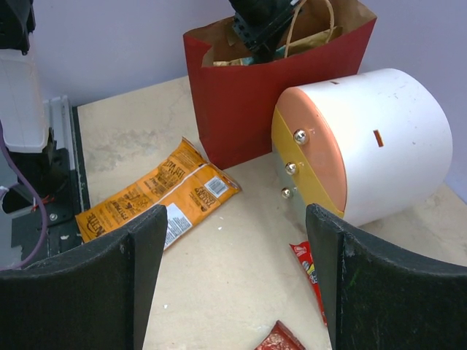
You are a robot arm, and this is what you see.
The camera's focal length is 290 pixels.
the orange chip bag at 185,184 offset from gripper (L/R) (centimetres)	left: 10
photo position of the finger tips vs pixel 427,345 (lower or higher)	higher
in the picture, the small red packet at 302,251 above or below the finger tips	below
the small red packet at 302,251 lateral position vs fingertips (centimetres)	right: 11
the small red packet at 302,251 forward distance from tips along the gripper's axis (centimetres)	13
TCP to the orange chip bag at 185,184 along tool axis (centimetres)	27
